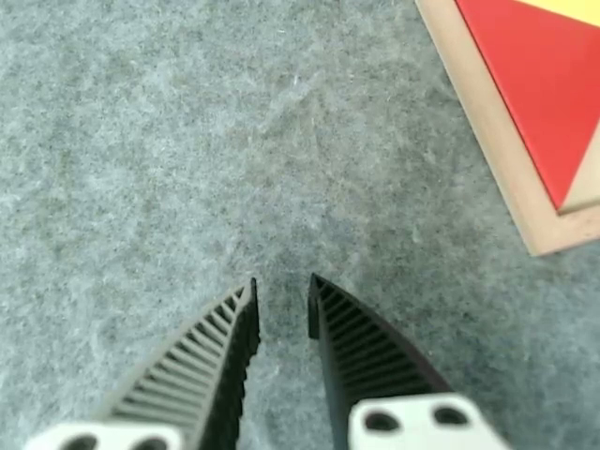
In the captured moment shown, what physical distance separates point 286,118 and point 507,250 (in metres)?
0.086

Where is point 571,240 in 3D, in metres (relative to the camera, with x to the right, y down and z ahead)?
(0.090, 0.007, 0.137)

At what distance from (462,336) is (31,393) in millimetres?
144

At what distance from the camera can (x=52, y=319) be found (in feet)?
0.479

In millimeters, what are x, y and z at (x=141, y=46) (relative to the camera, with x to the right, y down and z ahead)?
(-55, -64, 157)

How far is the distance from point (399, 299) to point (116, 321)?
96 mm

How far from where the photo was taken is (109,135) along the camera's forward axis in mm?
152

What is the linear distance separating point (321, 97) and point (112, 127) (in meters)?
0.075

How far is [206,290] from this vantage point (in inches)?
5.61

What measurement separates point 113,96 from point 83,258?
0.059 meters

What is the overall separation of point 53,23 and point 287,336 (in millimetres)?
144

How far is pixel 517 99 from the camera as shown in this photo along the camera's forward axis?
14.4 cm

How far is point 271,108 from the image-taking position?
151mm

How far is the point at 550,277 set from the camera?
137 millimetres

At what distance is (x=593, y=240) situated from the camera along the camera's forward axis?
138mm

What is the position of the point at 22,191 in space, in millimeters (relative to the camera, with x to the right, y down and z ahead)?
(-94, -10, 151)

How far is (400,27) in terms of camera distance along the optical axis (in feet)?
0.499

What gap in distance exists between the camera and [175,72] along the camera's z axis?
6.10 inches
